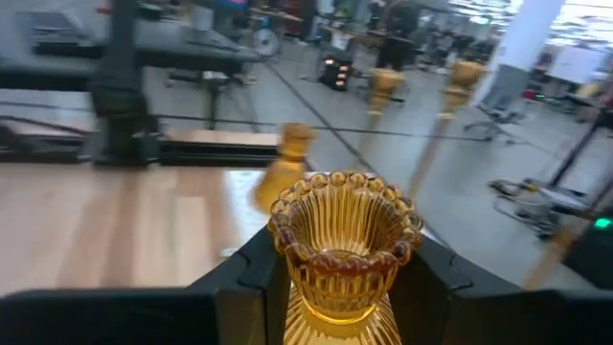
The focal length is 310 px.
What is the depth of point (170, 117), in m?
2.657
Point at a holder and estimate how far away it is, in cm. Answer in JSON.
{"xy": [346, 243], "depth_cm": 10.3}
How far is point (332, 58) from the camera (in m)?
4.794
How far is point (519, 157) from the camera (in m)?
3.914
